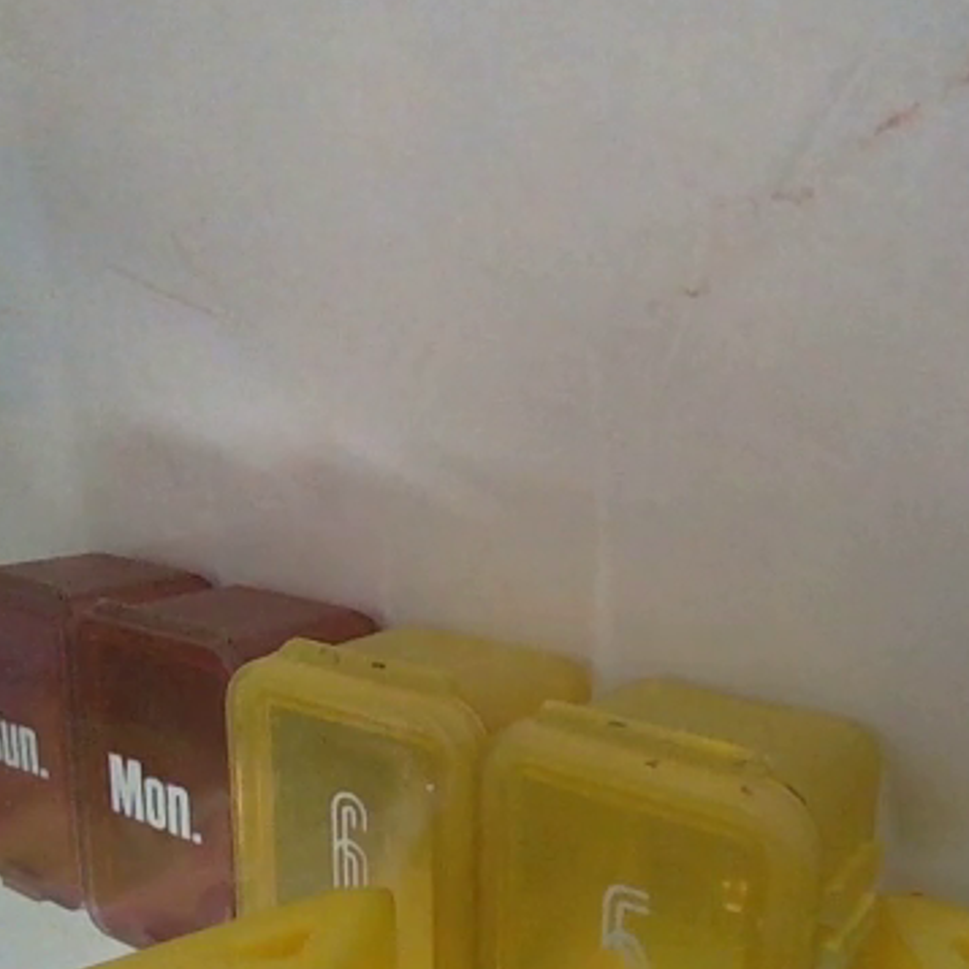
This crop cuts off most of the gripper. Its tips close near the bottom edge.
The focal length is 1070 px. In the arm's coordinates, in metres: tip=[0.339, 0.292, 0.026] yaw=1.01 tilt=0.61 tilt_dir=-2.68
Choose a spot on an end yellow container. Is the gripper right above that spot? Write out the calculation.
End yellow container: pixel (674, 831)
Going straight down, the gripper lands at: (634, 940)
Error right in the picture ≈ 0.009 m
Error up in the picture ≈ 0.016 m
Picture right, in the arm's axes = (cos(yaw), sin(yaw)) = (cos(1.01), sin(1.01)) = (0.532, 0.847)
Picture up, in the arm's axes = (-sin(yaw), cos(yaw)) = (-0.847, 0.532)
Move = error right × picture right + error up × picture up = 0.009 × (0.532, 0.847) + 0.016 × (-0.847, 0.532) = (-0.009, 0.016) m
New position = tip + move = (0.339, 0.292) + (-0.009, 0.016) = (0.330, 0.308) m
Length of the move = √((-0.009)² + 0.016²) = 0.018 m
Lined up (within 0.02 m)? 0.018 < 0.02, so yes
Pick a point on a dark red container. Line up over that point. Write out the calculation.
Dark red container: pixel (1, 620)
Going straight down, the gripper lands at: (634, 940)
Error right in the picture ≈ -0.075 m
Error up in the picture ≈ 0.022 m
Picture right, in the arm's axes = (cos(yaw), sin(yaw)) = (cos(1.01), sin(1.01)) = (0.532, 0.847)
Picture up, in the arm's axes = (-sin(yaw), cos(yaw)) = (-0.847, 0.532)
Move = error right × picture right + error up × picture up = -0.075 × (0.532, 0.847) + 0.022 × (-0.847, 0.532) = (-0.059, -0.052) m
New position = tip + move = (0.339, 0.292) + (-0.059, -0.052) = (0.280, 0.240) m
Length of the move = √((-0.059)² + (-0.052)²) = 0.079 m
Lined up to begin with (within 0.02 m)? 0.079 ≥ 0.02, so no
